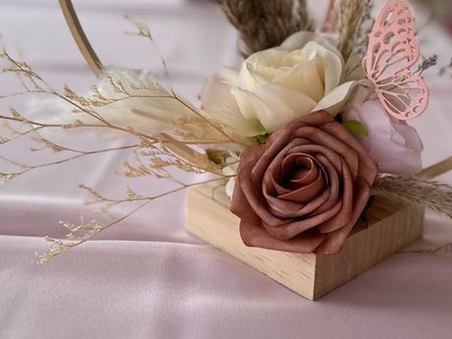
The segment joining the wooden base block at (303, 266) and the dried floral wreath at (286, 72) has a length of 3.9 inches.
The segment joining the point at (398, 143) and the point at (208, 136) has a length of 3.9 inches.
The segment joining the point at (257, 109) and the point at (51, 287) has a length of 5.4 inches.
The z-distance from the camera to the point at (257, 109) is 20.7 inches.
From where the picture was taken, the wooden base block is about 20.6 inches away.
